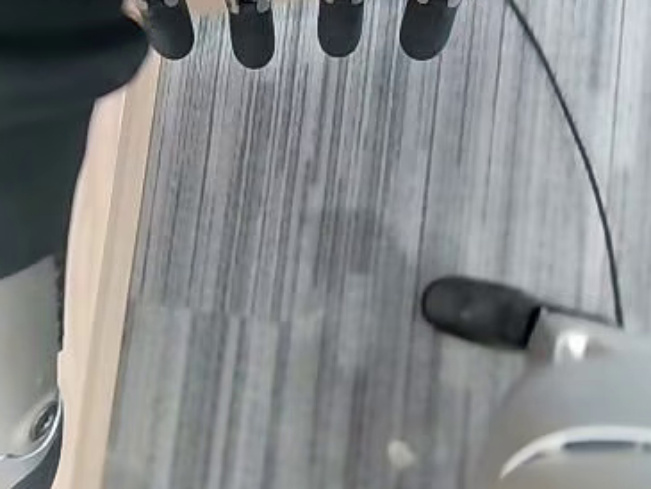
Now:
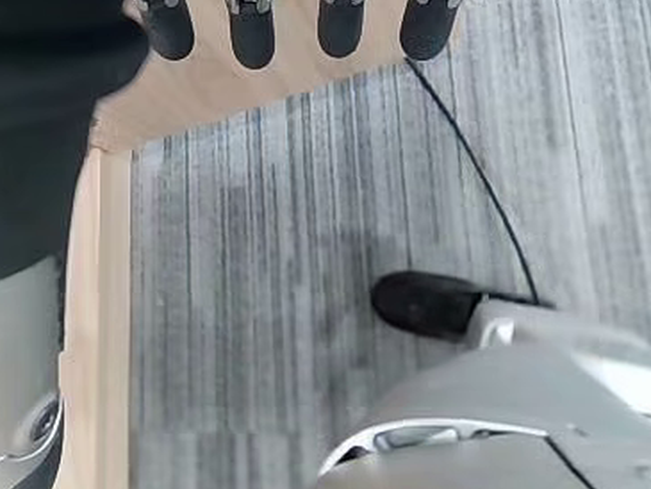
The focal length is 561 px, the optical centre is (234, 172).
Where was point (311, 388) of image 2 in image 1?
[305, 285]
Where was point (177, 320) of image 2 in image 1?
[185, 204]
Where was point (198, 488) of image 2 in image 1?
[181, 361]
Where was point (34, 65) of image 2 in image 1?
on the gripper
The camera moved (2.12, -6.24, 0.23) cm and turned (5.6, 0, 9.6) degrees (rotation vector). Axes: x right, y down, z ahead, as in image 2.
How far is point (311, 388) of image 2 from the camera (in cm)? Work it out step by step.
Same point in image 1: (305, 285)
Lens distortion: small
Without the rotation = (305, 285) rotated by (-5.6, 0, -9.6) degrees = (330, 329)
Parallax in y = 329 - 388 = -59 px
Pixels from centre = 329 - 172 = 157 px
Depth = (focal length × move down - pixels from centre × move ahead) / parallax = (561 × (-6.24) - 157 × 0.23) / (-59) = (-3500.64 - 36.11) / (-59) = -3536.75 / (-59) = 59.9 cm
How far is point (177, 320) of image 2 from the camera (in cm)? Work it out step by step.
Same point in image 1: (185, 204)
Lens distortion: small
Without the rotation = (185, 204) rotated by (-5.6, 0, -9.6) degrees = (195, 267)
Parallax in y = 267 - 320 = -53 px
Pixels from centre = 267 - 172 = 95 px
Depth = (focal length × move down - pixels from centre × move ahead) / parallax = (561 × (-6.24) - 95 × 0.23) / (-53) = (-3500.64 - 21.85) / (-53) = -3522.49 / (-53) = 66.5 cm
